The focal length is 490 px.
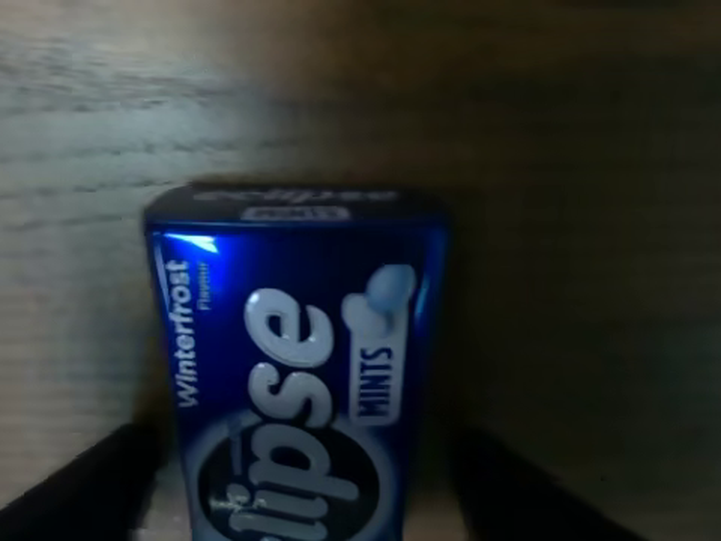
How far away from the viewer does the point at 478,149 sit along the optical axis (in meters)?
0.080

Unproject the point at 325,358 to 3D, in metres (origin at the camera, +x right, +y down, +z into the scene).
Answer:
(-0.005, 0.011, 0.064)

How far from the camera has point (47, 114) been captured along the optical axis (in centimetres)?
7.0

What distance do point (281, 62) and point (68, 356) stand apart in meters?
0.063

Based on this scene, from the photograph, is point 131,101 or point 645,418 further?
point 645,418

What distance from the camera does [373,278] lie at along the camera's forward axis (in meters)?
0.061

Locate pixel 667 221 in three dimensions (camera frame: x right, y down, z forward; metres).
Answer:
(0.051, -0.008, 0.088)

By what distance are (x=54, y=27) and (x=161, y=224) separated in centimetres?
3.6

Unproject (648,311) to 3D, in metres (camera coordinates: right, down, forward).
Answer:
(0.051, 0.007, 0.094)

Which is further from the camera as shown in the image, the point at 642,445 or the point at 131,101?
the point at 642,445

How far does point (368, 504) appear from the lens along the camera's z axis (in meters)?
0.073

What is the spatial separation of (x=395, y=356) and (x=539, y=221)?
3.8cm

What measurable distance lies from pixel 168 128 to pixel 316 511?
0.204 feet

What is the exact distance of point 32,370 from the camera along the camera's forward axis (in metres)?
0.084

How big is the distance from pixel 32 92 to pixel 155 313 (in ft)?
0.129

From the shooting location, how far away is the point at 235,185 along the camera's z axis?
77mm

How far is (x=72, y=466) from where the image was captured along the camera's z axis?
0.071 metres

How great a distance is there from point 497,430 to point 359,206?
0.188 ft

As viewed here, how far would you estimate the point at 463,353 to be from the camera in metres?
0.092

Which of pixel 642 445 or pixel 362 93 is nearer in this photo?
pixel 362 93

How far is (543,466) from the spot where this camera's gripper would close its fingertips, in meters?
0.048

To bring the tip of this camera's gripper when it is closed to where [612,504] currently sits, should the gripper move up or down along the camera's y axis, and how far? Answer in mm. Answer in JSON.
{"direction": "down", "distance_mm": 18}

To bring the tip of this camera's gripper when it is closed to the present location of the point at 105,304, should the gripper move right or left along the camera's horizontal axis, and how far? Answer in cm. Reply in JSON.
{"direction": "left", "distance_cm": 3.4}

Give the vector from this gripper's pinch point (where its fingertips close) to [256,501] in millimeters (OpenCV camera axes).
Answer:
(-5, 2, -28)

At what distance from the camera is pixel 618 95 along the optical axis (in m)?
0.080
